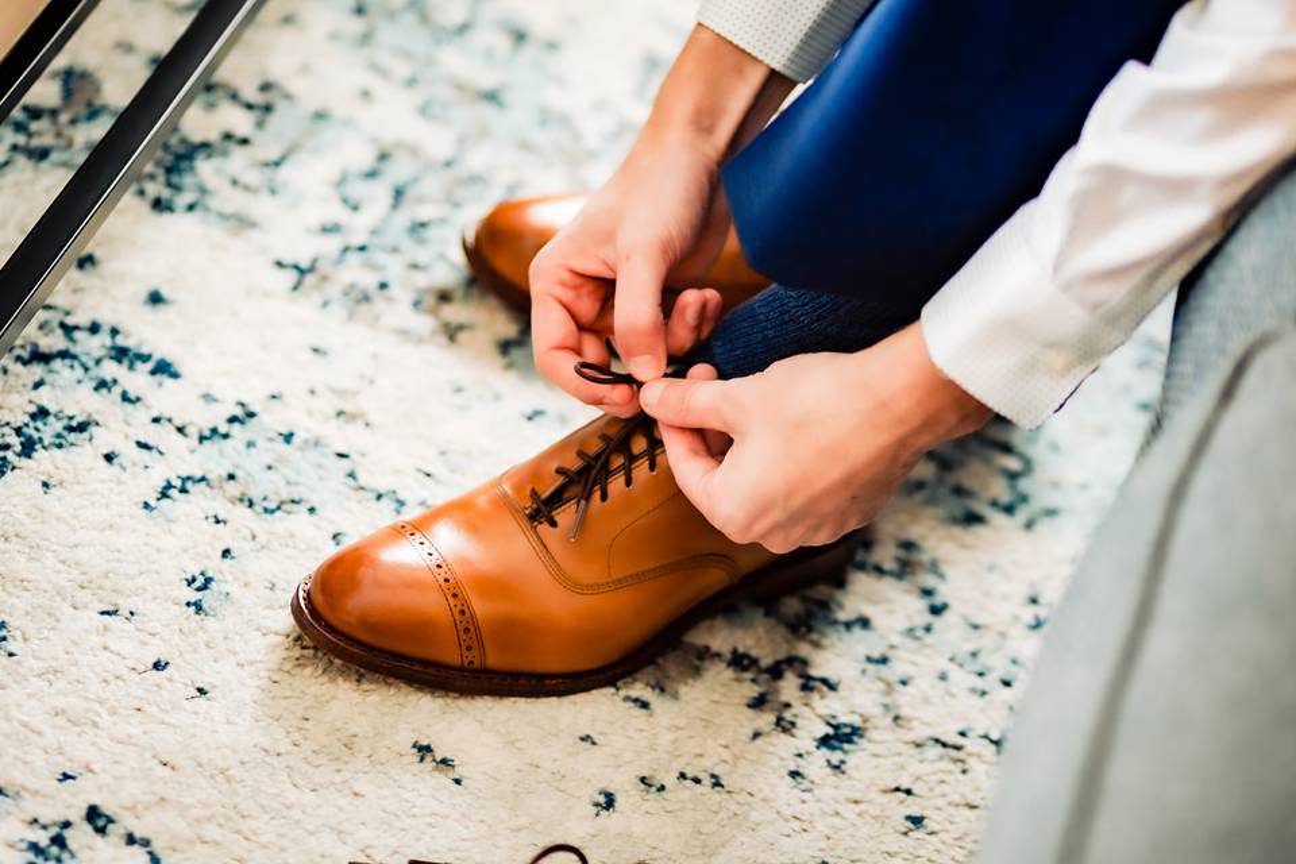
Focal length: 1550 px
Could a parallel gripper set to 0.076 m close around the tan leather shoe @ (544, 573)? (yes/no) No.
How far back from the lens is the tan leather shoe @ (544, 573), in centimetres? Around 80.7 cm.
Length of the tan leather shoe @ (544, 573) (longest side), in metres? Around 0.293 m.
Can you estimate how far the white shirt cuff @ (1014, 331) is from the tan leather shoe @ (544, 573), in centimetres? Around 28.2 cm.
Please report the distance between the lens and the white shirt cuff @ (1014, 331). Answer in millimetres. Around 657 mm.
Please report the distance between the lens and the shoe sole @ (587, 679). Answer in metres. Around 0.825 m.
